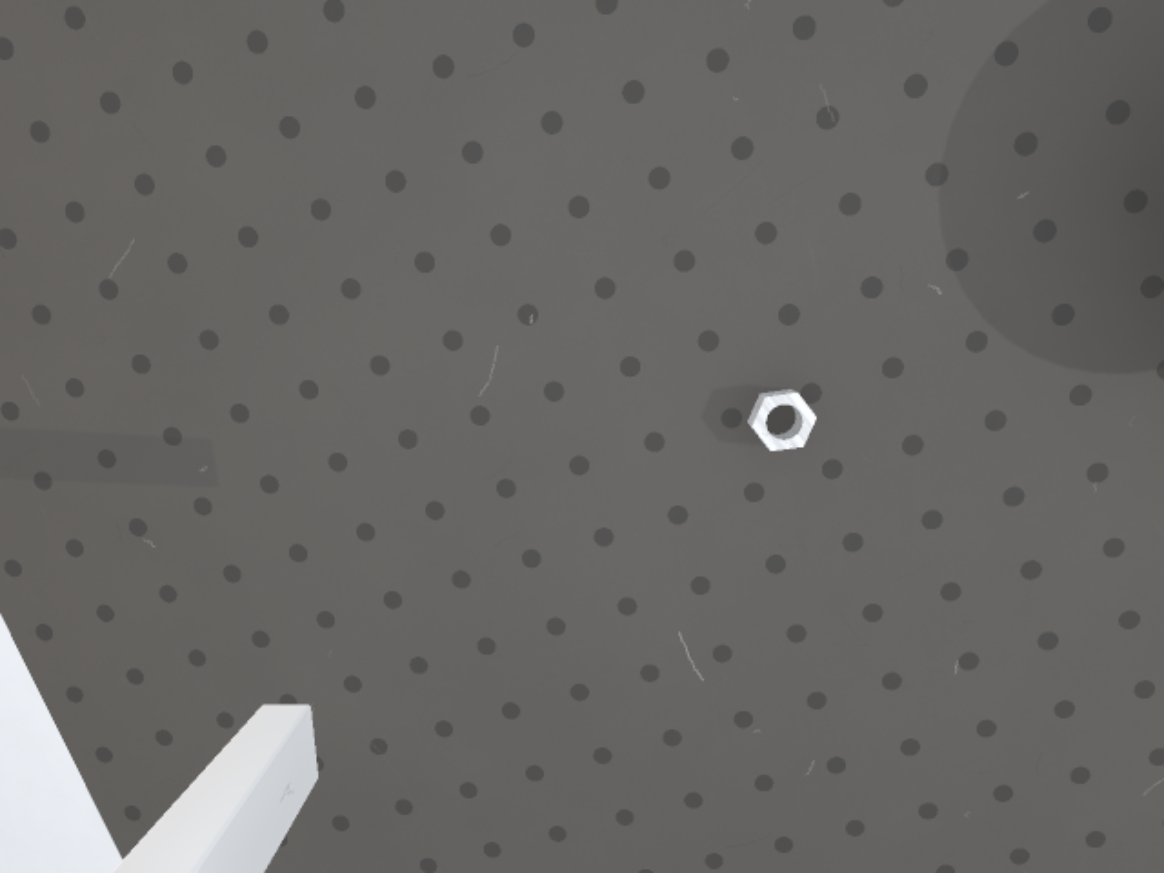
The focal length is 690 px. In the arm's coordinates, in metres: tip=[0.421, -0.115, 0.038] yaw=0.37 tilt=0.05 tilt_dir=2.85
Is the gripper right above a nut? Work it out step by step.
Nut: at (795, 431)
Spot straight below the gripper: (690, 506)
Error right in the image ≈ 0.023 m
Error up in the image ≈ 0.019 m
Image right, in the arm's axes = (cos(yaw), sin(yaw)) = (cos(0.37), sin(0.37)) = (0.932, 0.362)
Image up, in the arm's axes = (-sin(yaw), cos(yaw)) = (-0.362, 0.932)
Move = error right × image right + error up × image up = 0.023 × (0.932, 0.362) + 0.019 × (-0.362, 0.932) = (0.015, 0.026) m
New position = tip + move = (0.421, -0.115) + (0.015, 0.026) = (0.436, -0.089) m
Distance to move = √(0.015² + 0.026²) = 0.030 m
Lined up (within 0.02 m)? 0.030 ≥ 0.02, so no
